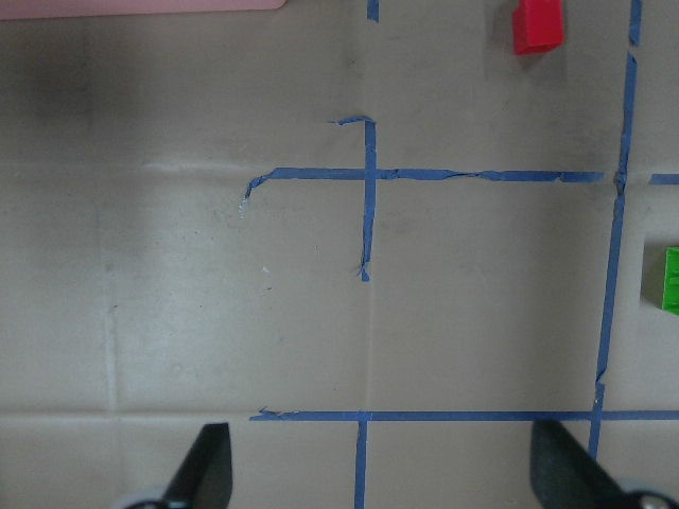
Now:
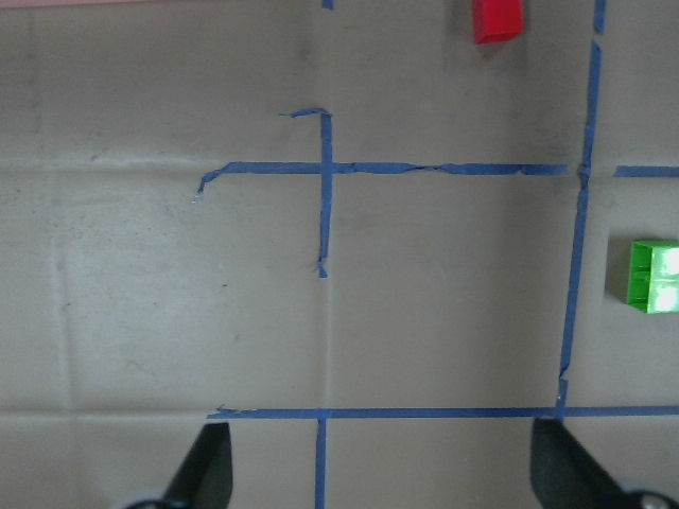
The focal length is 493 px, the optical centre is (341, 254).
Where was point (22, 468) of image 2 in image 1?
[64, 469]
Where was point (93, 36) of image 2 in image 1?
[148, 46]
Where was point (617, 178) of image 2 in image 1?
[653, 186]
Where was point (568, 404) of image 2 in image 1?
[605, 408]
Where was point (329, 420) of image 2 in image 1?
[370, 422]
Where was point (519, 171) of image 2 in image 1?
[557, 178]
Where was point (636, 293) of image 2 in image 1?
[671, 298]
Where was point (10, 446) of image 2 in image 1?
[52, 448]
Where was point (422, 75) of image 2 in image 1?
[464, 85]
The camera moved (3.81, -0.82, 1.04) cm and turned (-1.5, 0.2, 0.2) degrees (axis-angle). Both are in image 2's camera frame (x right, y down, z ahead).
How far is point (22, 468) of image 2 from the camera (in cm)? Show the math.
In image 1: (64, 469)
Lens distortion: small
With the camera's turn undone = (64, 469) rotated by (1.5, -0.2, -0.2) degrees = (66, 455)
Parallax in x = 66 - 22 = 44 px
Pixels from centre = 66 - 341 = -275 px
Depth = (focal length · move right - pixels from centre · move ahead) / parallax = (493 · 3.81 - (-275) · 1.04) / 44 = (1878.33 - (-286)) / 44 = 2164.33 / 44 = 49.2 cm
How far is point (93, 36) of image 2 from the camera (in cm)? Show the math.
In image 1: (148, 46)
Lens distortion: small
With the camera's turn undone = (148, 46) rotated by (1.5, -0.2, -0.2) degrees = (143, 31)
Parallax in x = 143 - 93 = 50 px
Pixels from centre = 143 - 341 = -198 px
Depth = (focal length · move right - pixels from centre · move ahead) / parallax = (493 · 3.81 - (-198) · 1.04) / 50 = (1878.33 - (-205.92)) / 50 = 2084.25 / 50 = 41.7 cm
